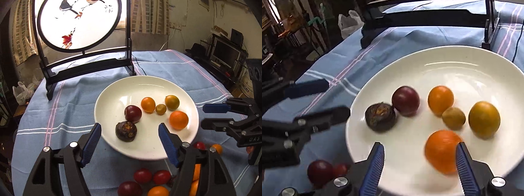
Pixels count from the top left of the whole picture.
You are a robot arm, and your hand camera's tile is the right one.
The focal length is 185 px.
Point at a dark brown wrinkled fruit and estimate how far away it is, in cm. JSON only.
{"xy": [379, 116], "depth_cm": 24.3}
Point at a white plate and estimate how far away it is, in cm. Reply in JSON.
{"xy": [479, 64], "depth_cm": 28.5}
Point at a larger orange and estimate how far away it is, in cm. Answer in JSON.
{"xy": [442, 151], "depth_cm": 16.4}
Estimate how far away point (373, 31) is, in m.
0.514
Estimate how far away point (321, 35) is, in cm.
176.3
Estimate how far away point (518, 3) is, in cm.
81.7
